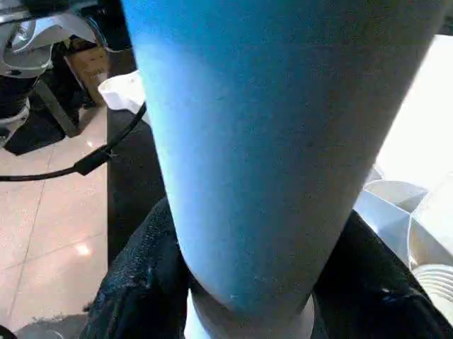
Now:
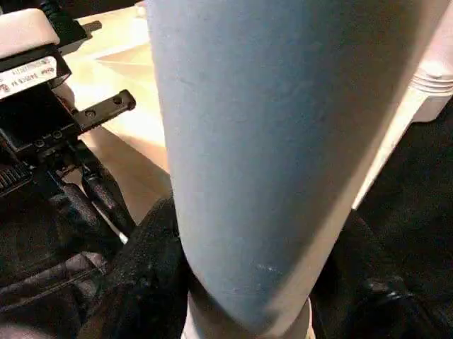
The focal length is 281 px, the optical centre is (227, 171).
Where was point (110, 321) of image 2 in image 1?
on the gripper
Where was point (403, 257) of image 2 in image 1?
out of view
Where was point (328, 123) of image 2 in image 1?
on the gripper
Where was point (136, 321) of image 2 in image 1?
on the gripper
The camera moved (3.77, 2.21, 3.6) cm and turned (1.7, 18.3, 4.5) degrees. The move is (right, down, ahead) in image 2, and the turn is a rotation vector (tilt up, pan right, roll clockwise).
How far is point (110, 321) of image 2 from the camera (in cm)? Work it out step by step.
In image 1: it moves with the camera, so can't triangulate
Estimated depth ≈ 5.4 cm
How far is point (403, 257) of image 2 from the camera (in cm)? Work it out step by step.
In image 1: out of view, so can't triangulate
Estimated depth ≈ 20.1 cm
